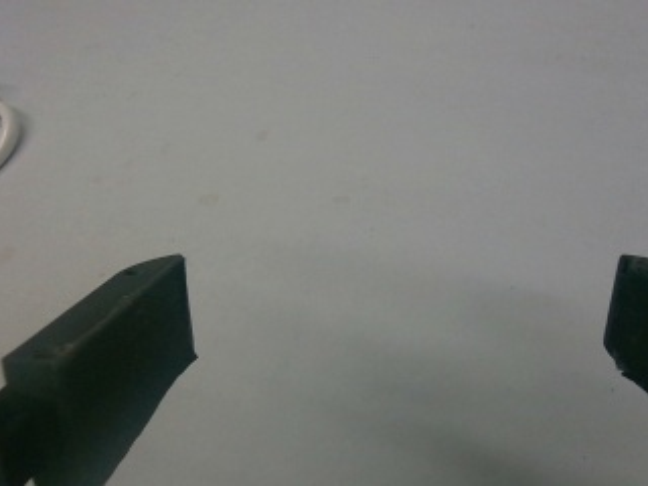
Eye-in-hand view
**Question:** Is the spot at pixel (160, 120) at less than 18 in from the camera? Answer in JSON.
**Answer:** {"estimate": true}

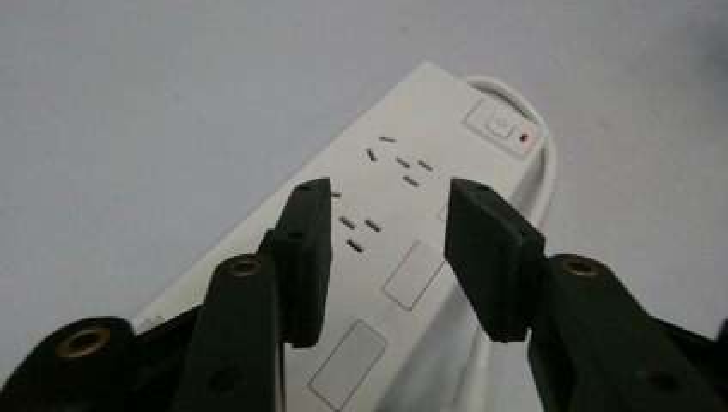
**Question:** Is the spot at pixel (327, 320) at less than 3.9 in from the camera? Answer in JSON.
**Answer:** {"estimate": false}

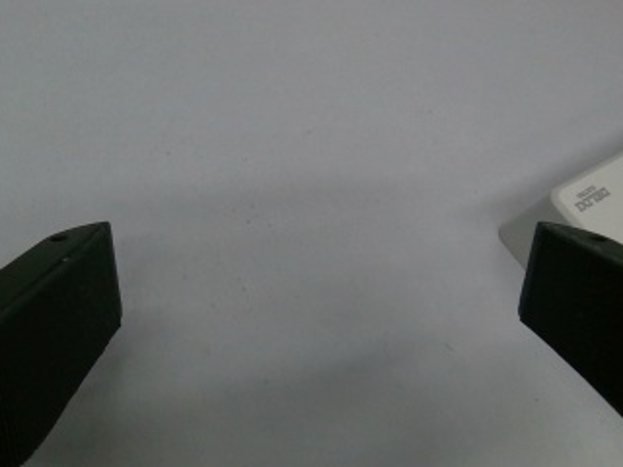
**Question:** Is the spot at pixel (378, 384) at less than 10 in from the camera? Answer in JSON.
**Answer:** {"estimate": true}

